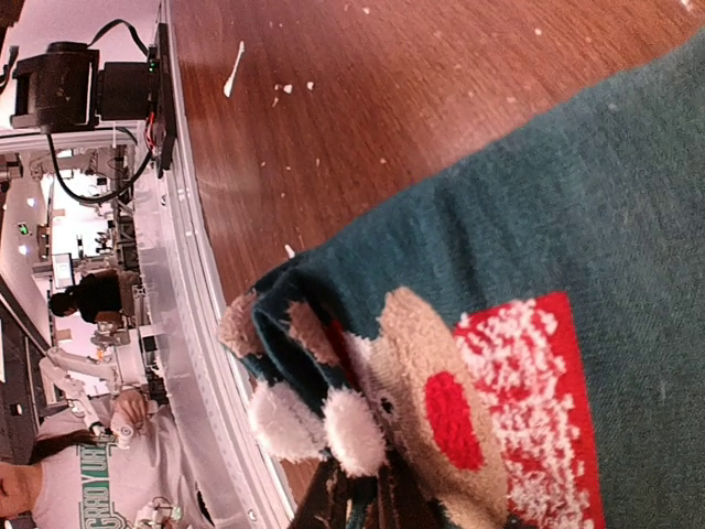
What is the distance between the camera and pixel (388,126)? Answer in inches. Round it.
Roughly 3 in.
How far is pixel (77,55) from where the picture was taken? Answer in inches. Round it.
Roughly 9 in.
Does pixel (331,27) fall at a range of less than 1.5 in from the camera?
No.
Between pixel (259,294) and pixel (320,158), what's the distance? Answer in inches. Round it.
Roughly 2 in.
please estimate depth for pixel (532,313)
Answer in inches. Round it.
Roughly 2 in.
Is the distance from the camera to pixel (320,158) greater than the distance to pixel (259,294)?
Yes.
